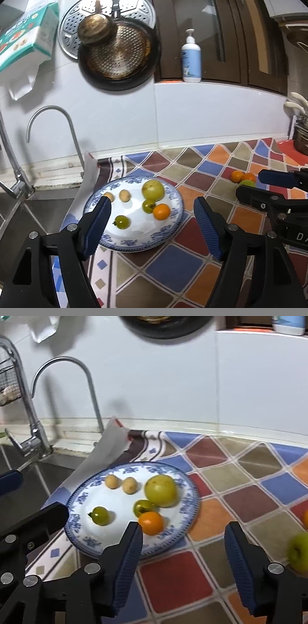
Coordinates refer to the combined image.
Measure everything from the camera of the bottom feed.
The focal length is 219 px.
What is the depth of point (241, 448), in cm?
40.9
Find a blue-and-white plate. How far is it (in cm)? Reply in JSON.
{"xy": [191, 504], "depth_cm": 31.9}
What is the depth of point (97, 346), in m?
0.419
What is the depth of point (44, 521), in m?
0.108
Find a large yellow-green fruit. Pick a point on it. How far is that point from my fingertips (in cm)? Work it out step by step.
Where the fingertips would meet: pixel (185, 528), depth: about 12.9 cm
Large yellow-green fruit: pixel (161, 490), depth: about 30.9 cm
Ahead = object depth - fingertip depth = 30.9 - 12.9 = 18.0 cm
Right of the fingertips: about -3.3 cm
Down from the fingertips: about -0.4 cm
Distance = sqrt(ahead^2 + right^2 + down^2) = sqrt(18.0^2 + (-3.3)^2 + (-0.4)^2) = 18.3 cm
